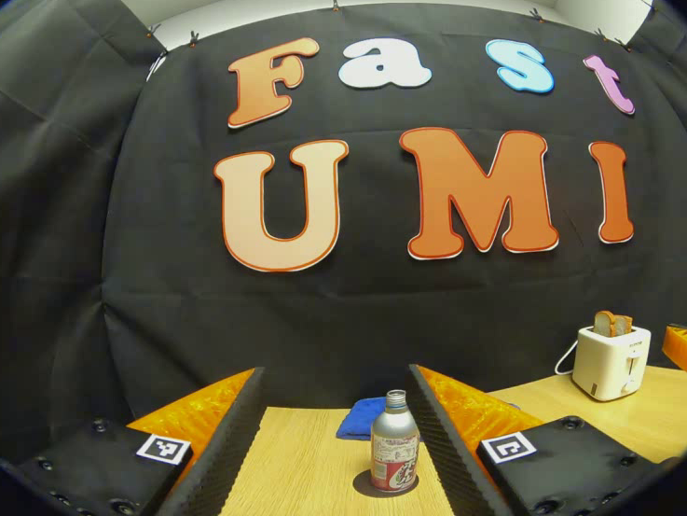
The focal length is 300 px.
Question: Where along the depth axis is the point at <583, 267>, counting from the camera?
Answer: around 55.2 cm

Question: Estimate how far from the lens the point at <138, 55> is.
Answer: around 58.7 cm

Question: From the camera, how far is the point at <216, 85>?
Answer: around 63.9 cm

